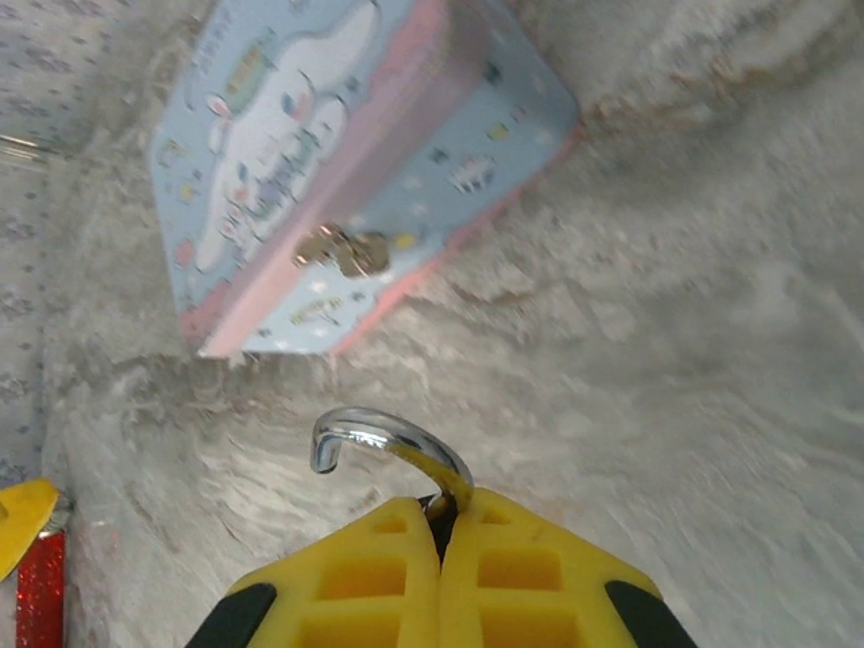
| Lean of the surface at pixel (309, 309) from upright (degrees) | 3 |
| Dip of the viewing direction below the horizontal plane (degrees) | 47 |
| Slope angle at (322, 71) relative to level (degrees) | 1 |
